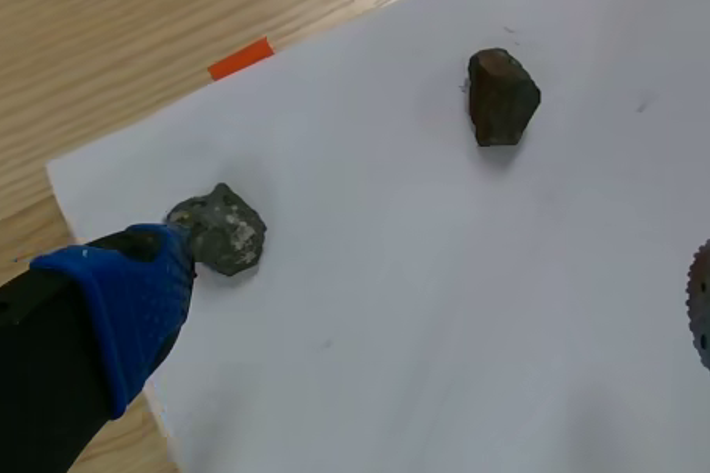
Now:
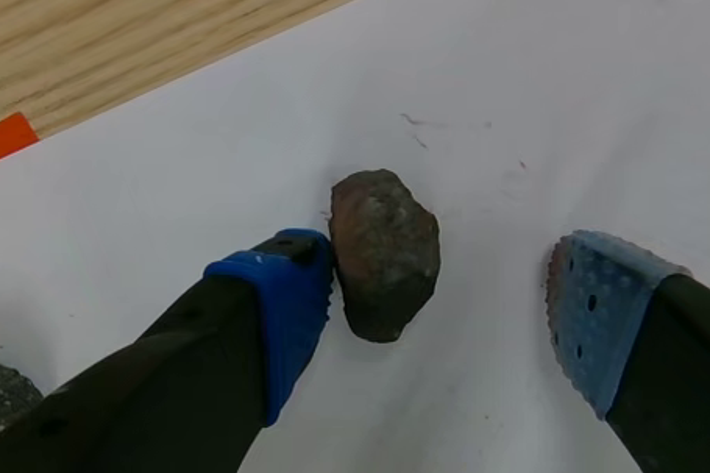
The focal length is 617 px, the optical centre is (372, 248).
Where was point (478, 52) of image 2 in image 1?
out of view
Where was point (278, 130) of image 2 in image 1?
[426, 39]
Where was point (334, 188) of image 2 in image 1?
[465, 64]
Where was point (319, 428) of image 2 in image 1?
[462, 234]
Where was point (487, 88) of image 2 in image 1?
[544, 9]
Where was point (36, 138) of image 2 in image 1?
[272, 52]
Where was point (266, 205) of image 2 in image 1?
[420, 83]
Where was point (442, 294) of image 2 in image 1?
[534, 132]
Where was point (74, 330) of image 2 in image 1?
[291, 175]
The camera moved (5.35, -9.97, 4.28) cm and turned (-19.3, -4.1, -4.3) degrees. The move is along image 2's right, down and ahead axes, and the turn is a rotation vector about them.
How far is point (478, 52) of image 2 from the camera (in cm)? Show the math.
Match in image 1: out of view, so can't triangulate
Estimated depth ≈ 10.8 cm
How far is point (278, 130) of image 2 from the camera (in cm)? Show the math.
Match in image 1: (426, 39)
Lens distortion: small
Corrected for the turn = (426, 39) rotated by (19.3, 4.1, 4.3) degrees = (515, -230)
Shift in y = -230 - 130 = -360 px
Pixels from centre = -230 - 248 = -478 px
Depth = (focal length × move down - pixels from centre × move ahead) / shift = (617 × (-9.97) - (-478) × 4.28) / (-360) = (-6151.49 - (-2045.84)) / (-360) = -4105.65 / (-360) = 11.4 cm
